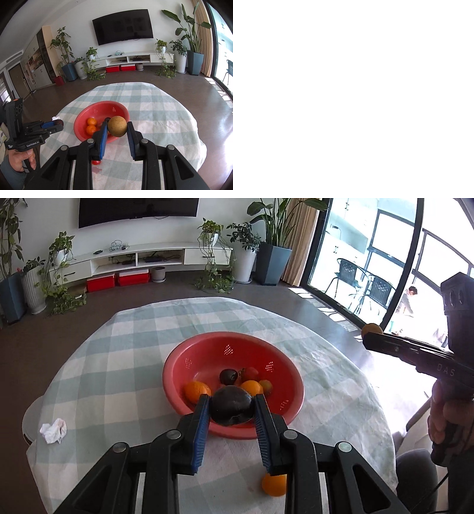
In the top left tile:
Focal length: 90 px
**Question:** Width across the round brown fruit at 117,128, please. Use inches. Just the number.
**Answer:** 1.0

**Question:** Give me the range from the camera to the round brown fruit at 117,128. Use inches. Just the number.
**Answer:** 4.2

